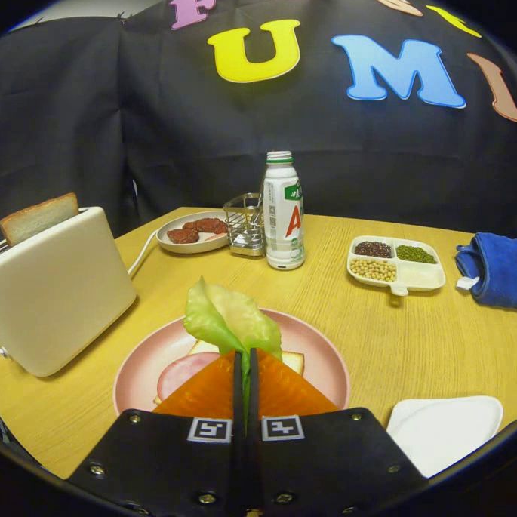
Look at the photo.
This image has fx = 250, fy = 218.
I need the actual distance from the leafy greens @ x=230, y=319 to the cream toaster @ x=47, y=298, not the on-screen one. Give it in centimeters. 20.5 cm.
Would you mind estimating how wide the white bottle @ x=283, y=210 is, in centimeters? 5.8 cm.
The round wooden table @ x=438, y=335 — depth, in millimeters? 211 mm.
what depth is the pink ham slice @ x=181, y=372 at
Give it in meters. 0.196 m.
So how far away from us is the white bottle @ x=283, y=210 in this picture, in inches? 13.4 in.
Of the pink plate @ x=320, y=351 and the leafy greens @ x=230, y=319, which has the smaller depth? The leafy greens.
